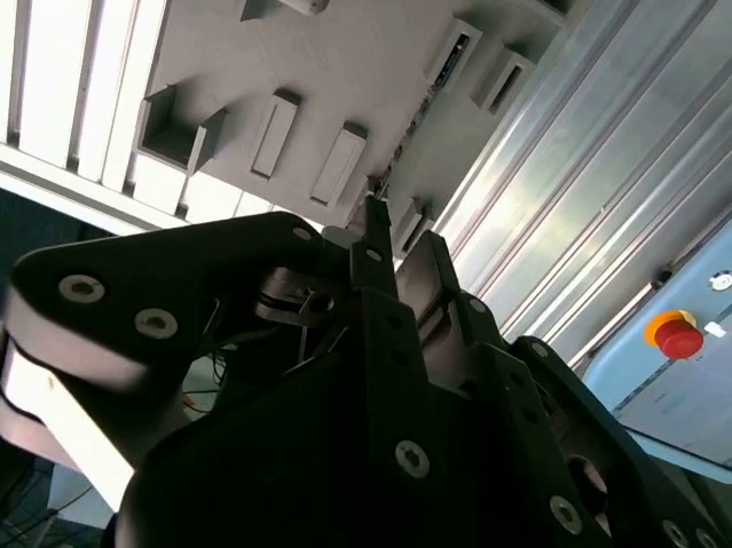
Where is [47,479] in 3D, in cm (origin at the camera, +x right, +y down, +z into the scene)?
(-124.7, 80.9, 176.2)

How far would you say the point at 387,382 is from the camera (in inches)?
3.12

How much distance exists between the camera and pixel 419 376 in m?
0.085

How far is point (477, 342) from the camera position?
0.108m

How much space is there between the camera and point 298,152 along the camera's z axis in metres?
0.304

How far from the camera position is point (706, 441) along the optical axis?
41.6cm

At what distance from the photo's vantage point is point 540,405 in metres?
0.092

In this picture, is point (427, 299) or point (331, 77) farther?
point (331, 77)

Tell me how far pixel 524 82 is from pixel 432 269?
0.565 ft

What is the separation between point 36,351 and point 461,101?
0.270 metres

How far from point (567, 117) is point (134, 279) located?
29.3cm

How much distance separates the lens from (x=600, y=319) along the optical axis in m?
0.383

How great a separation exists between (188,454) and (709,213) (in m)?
0.389

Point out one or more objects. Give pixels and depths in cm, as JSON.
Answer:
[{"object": "red stop button", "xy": [678, 339], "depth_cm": 32.6}]

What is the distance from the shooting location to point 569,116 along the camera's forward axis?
29.3cm

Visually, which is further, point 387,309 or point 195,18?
point 195,18

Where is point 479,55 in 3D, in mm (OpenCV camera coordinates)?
(68, -131, 270)

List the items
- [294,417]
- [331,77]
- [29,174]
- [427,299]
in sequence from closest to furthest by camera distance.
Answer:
1. [294,417]
2. [427,299]
3. [331,77]
4. [29,174]
